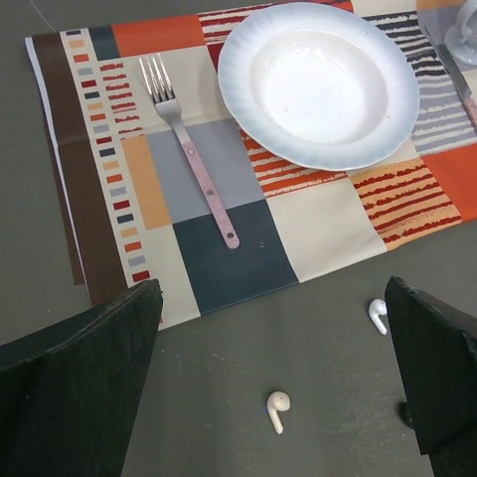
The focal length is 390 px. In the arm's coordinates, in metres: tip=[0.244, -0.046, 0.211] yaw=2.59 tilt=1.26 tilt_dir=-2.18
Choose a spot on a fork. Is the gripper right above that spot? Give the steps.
Fork: at (155, 74)
Where the gripper would land: (237, 348)
Error right in the picture ≈ -0.097 m
Error up in the picture ≈ 0.274 m
Picture right, in the arm's axes = (cos(yaw), sin(yaw)) = (cos(2.59), sin(2.59)) = (-0.852, 0.524)
Picture up, in the arm's axes = (-sin(yaw), cos(yaw)) = (-0.524, -0.852)
Move = error right * picture right + error up * picture up = -0.097 * (-0.852, 0.524) + 0.274 * (-0.524, -0.852) = (-0.061, -0.284) m
New position = tip + move = (0.244, -0.046) + (-0.061, -0.284) = (0.183, -0.330) m
Length of the move = sqrt((-0.061)^2 + (-0.284)^2) = 0.290 m
Lined up (within 0.02 m)? 0.290 >= 0.02, so no
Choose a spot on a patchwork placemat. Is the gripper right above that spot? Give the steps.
Patchwork placemat: at (139, 221)
Where the gripper would land: (237, 348)
Error right in the picture ≈ -0.094 m
Error up in the picture ≈ 0.110 m
Picture right, in the arm's axes = (cos(yaw), sin(yaw)) = (cos(2.59), sin(2.59)) = (-0.852, 0.524)
Picture up, in the arm's axes = (-sin(yaw), cos(yaw)) = (-0.524, -0.852)
Move = error right * picture right + error up * picture up = -0.094 * (-0.852, 0.524) + 0.110 * (-0.524, -0.852) = (0.022, -0.143) m
New position = tip + move = (0.244, -0.046) + (0.022, -0.143) = (0.266, -0.189) m
Length of the move = sqrt(0.022^2 + (-0.143)^2) = 0.145 m
Lined up (within 0.02 m)? 0.145 >= 0.02, so no
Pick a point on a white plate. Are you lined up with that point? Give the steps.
White plate: at (318, 84)
Where the gripper would land: (237, 348)
Error right in the picture ≈ 0.077 m
Error up in the picture ≈ 0.276 m
Picture right, in the arm's axes = (cos(yaw), sin(yaw)) = (cos(2.59), sin(2.59)) = (-0.852, 0.524)
Picture up, in the arm's axes = (-sin(yaw), cos(yaw)) = (-0.524, -0.852)
Move = error right * picture right + error up * picture up = 0.077 * (-0.852, 0.524) + 0.276 * (-0.524, -0.852) = (-0.210, -0.195) m
New position = tip + move = (0.244, -0.046) + (-0.210, -0.195) = (0.034, -0.241) m
Length of the move = sqrt((-0.210)^2 + (-0.195)^2) = 0.287 m
Lined up (within 0.02 m)? 0.287 >= 0.02, so no
